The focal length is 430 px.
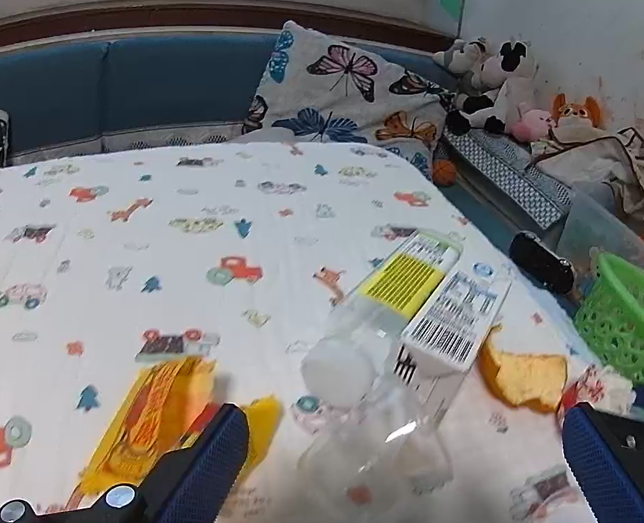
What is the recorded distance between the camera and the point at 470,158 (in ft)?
4.092

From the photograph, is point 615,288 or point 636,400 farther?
point 615,288

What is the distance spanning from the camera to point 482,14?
4.623 ft

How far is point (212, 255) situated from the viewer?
0.354 meters

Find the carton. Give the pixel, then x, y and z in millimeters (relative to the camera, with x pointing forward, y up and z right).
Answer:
(453, 320), at (231, -33, 73)

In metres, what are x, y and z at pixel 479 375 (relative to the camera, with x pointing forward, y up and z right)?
(0.283, -0.082, 0.111)

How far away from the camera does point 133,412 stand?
0.204 meters

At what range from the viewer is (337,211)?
1.458ft

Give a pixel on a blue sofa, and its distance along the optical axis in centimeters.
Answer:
[126, 91], 106.2 centimeters

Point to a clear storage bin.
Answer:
(626, 230)

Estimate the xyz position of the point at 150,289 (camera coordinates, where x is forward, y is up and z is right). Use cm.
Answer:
(31.0, -2.0, -13.3)

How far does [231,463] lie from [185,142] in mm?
1222

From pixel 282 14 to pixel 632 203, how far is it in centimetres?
127.9

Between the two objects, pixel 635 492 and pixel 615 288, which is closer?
pixel 635 492

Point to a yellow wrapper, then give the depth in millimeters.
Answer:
(161, 417), 185 millimeters

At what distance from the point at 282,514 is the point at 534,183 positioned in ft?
3.563

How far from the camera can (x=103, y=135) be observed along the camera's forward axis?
1095 mm

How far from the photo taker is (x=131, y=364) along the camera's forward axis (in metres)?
0.253

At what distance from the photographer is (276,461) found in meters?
0.216

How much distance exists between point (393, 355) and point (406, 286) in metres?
0.059

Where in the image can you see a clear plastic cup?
(366, 417)

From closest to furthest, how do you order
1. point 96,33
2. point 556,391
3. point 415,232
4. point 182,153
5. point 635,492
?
1. point 635,492
2. point 556,391
3. point 415,232
4. point 182,153
5. point 96,33
